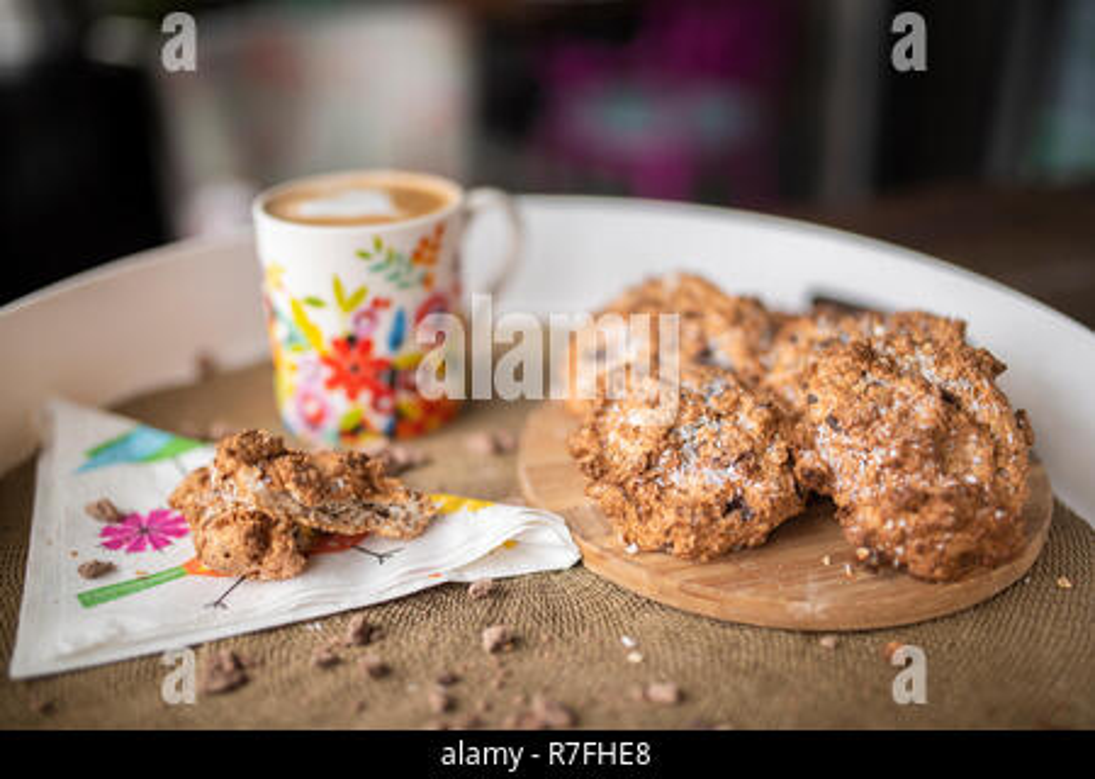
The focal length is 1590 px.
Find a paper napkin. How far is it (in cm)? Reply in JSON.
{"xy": [186, 587], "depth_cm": 51.0}
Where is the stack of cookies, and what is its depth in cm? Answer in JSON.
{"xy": [801, 432], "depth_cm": 51.8}
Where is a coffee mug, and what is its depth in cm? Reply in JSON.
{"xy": [363, 295], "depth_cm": 58.9}
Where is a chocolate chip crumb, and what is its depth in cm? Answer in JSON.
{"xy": [541, 716], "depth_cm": 46.3}
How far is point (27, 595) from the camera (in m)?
0.504
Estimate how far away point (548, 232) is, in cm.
74.1
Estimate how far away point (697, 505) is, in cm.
50.6
